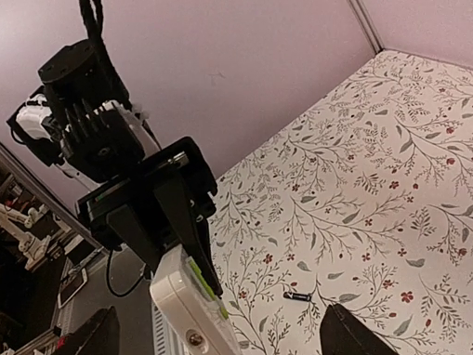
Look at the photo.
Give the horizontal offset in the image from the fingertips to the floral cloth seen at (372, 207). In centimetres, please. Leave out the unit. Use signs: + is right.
+25.3

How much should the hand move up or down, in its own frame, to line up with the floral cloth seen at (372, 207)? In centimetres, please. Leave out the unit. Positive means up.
-17.3

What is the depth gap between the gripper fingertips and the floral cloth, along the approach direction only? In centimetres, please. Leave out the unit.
32.8

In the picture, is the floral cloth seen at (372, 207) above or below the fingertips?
above

